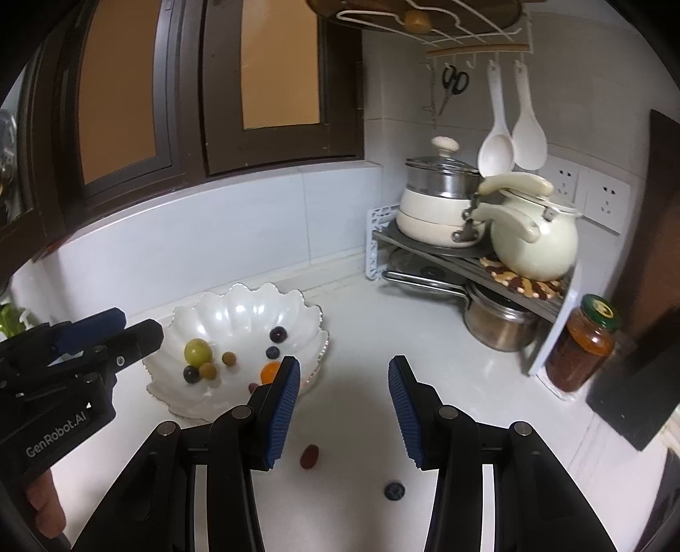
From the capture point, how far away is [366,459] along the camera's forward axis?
0.26 m

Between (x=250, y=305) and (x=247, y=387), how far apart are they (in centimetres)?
16.1

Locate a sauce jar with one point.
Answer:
[582,344]

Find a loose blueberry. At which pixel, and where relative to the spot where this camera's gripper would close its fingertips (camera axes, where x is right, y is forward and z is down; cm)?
(394, 490), offset (5.2, 8.4, 17.2)

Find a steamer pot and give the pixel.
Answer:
[437,199]

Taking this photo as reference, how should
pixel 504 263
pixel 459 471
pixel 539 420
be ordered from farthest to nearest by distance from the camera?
pixel 504 263 → pixel 539 420 → pixel 459 471

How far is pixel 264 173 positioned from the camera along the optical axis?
446 mm

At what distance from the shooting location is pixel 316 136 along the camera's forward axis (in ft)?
1.59

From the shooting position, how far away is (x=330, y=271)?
57.6cm

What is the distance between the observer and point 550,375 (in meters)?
0.32

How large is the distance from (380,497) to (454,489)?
0.803 feet

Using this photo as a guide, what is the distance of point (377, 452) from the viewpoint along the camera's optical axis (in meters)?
0.27

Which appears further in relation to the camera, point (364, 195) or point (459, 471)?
point (364, 195)

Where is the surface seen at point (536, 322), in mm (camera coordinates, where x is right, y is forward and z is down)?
(313, 340, 50)

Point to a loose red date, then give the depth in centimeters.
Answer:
[310, 457], 25.2 centimeters

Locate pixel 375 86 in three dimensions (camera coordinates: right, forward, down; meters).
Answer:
(0.069, 0.436, -0.447)

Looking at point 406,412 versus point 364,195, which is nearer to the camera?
point 406,412

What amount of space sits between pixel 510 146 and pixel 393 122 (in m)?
0.27

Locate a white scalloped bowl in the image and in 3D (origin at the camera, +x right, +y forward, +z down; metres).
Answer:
(238, 309), at (-0.190, 0.446, 0.032)

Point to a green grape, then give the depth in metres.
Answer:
(197,351), 0.347 metres

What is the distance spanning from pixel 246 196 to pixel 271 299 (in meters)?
0.19

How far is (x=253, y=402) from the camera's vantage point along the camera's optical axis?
0.275 ft

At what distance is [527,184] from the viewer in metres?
0.27
